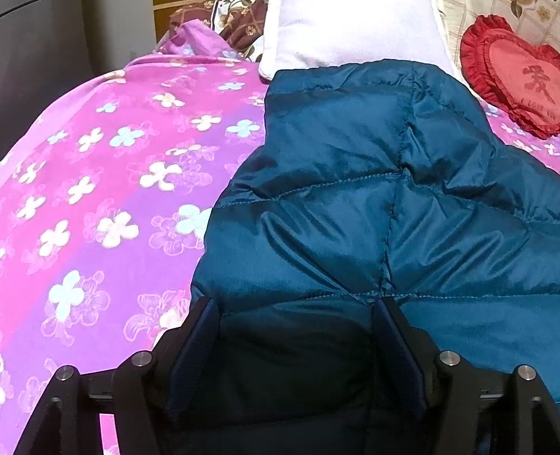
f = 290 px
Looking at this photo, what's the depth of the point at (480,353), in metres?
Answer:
About 0.091 m
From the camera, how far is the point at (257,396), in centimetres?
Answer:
About 9.7 cm
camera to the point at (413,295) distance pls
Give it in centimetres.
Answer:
About 11.3 cm
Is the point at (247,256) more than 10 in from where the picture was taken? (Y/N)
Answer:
N
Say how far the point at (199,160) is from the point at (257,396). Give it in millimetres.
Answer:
About 233 mm
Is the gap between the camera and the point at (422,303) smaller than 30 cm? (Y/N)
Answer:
Y
